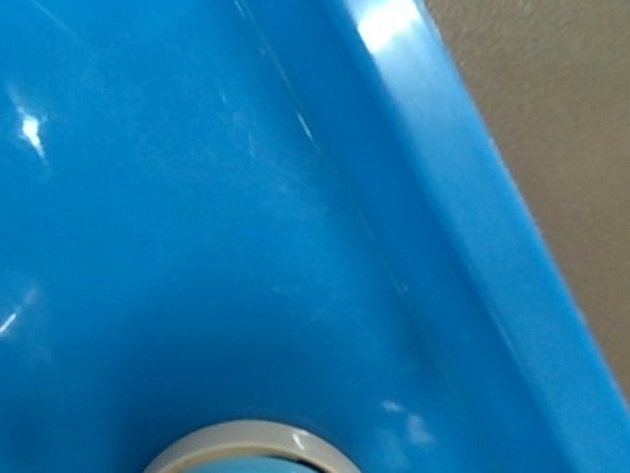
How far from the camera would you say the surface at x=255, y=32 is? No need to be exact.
15 centimetres
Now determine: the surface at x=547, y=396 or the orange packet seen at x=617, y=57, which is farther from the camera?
orange packet not visible
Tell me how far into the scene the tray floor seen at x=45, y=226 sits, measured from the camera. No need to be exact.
15 centimetres
